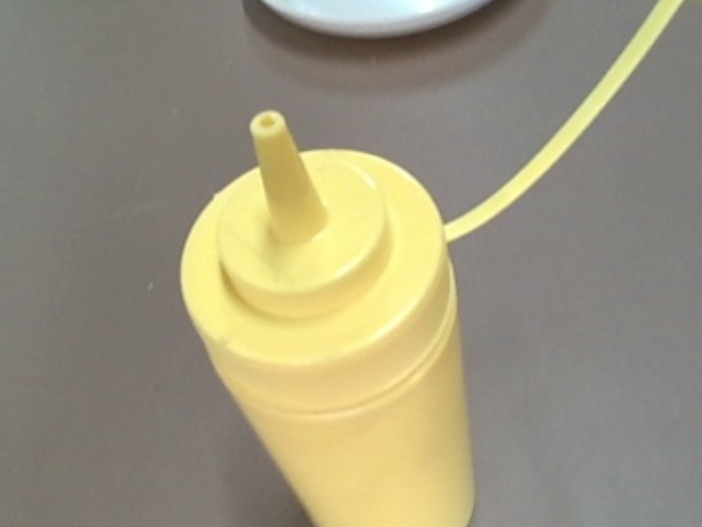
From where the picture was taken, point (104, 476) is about 12.9 in away.
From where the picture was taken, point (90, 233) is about 16.2 in away.
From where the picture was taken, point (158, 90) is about 18.6 in away.
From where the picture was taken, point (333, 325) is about 6.0 in away.
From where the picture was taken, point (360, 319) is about 6.0 in away.
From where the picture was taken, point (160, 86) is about 18.7 in away.
